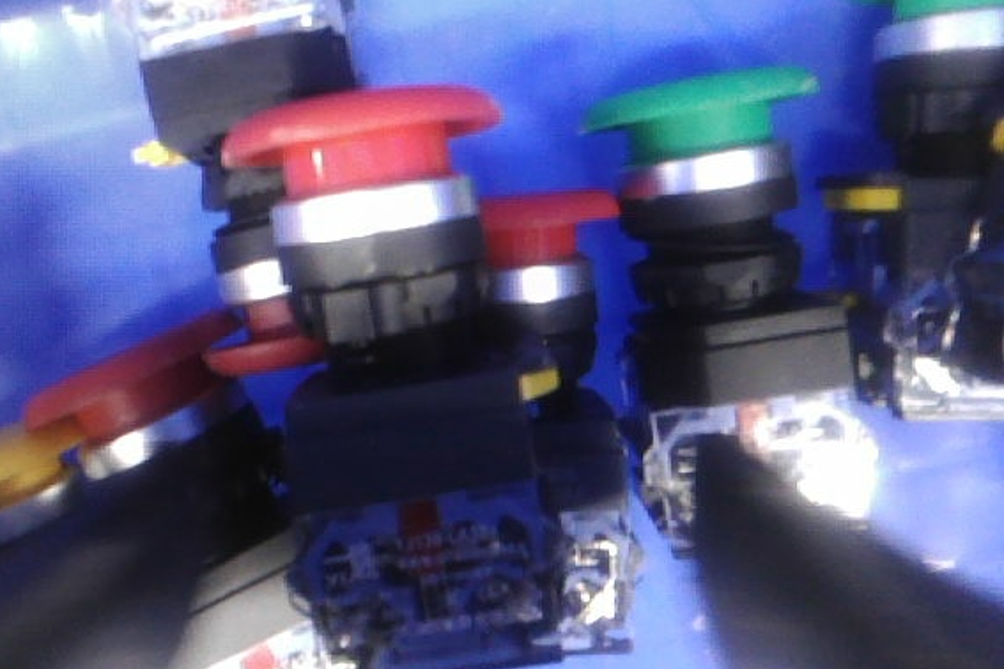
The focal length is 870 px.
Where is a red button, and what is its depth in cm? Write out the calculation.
Position in the image: (369, 137)
Opposite edges: (223, 161), (499, 117)
Size in the image = √((499 - 223)² + (161 - 117)²) = 279 px
Actual size ≈ 3.8 cm
Distance = focal length · actual size / size in the image = 870 · 3.8 / 279 = 11.8 cm
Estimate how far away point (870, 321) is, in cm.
14.9
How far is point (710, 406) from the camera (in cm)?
14.3
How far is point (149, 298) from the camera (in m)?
0.169
